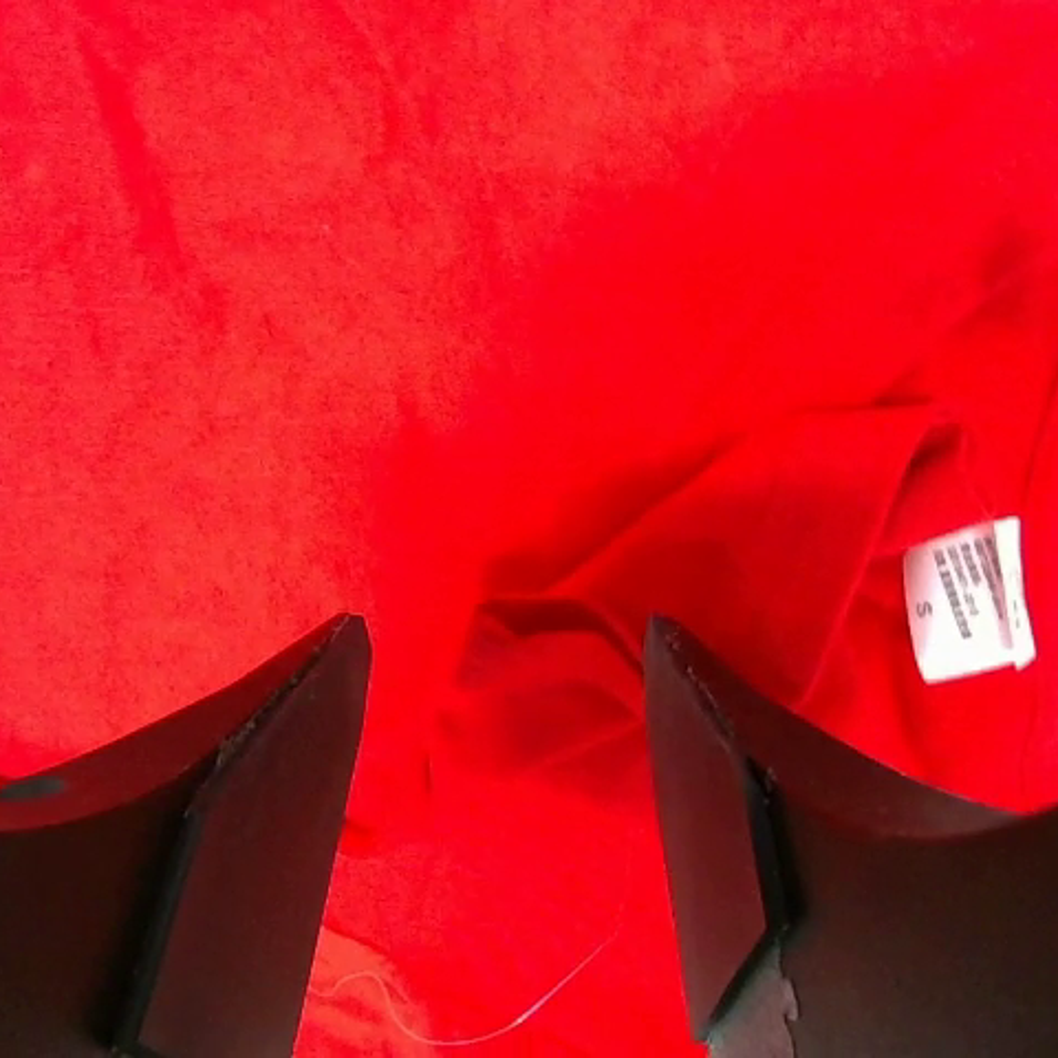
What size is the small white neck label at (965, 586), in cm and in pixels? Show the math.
Physical size ≈ 2.6 cm
Edge pixels: (959, 531), (976, 673)
Apparent size = √((976 - 959)² + (673 - 531)²) = 143 px
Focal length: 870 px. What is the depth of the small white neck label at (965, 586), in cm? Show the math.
Depth = focal length × physical size / apparent size = 870 × 2.6 / 143 = 15.8 cm
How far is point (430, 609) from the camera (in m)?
0.198
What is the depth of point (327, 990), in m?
0.254
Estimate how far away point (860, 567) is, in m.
0.153
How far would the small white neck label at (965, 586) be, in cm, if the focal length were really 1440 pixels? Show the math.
Depth = focal length × physical size / apparent size = 1440 × 2.6 / 143 = 26.2 cm
